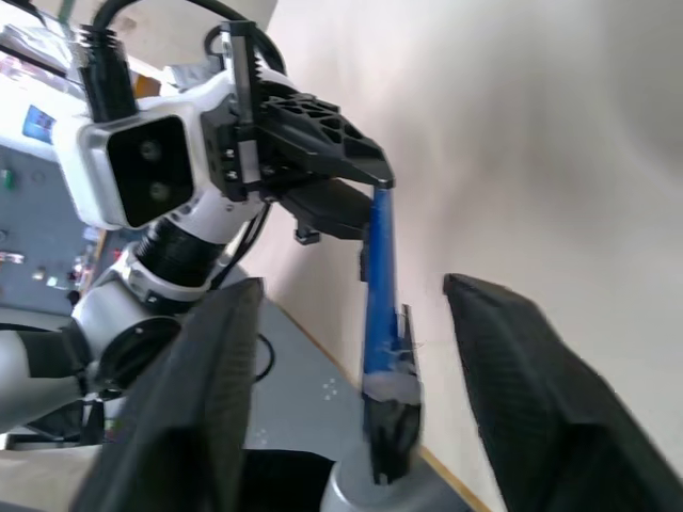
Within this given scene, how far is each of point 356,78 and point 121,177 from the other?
27.4 centimetres

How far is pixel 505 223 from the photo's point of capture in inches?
8.34

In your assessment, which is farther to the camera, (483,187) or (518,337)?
(483,187)

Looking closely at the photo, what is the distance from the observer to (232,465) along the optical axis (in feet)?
0.222

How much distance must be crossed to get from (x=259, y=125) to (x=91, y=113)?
2.49 inches

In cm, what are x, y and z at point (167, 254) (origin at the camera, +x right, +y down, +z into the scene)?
(-11.3, -0.2, 28.1)

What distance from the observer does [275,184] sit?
18.9cm

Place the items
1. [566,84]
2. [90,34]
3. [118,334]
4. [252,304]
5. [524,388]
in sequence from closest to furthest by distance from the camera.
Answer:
[524,388]
[252,304]
[90,34]
[566,84]
[118,334]

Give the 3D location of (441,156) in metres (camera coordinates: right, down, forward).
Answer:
(0.066, -0.063, 0.261)

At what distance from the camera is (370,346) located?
0.339 feet

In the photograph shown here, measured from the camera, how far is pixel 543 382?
6.1 centimetres

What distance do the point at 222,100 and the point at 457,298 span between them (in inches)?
5.67

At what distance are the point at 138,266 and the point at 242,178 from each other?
0.477 feet

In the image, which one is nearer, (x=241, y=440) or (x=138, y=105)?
(x=241, y=440)

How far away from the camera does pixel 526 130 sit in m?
0.215

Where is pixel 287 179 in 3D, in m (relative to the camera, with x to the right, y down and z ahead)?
(-0.021, -0.035, 0.188)

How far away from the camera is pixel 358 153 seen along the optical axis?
6.28 inches

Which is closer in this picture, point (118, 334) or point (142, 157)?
point (142, 157)

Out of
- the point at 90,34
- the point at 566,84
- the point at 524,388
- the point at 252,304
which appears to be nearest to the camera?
the point at 524,388

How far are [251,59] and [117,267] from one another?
205 mm

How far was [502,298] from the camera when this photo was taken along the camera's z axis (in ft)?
0.260

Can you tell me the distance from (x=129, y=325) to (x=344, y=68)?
0.294 metres

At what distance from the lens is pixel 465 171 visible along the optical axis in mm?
242
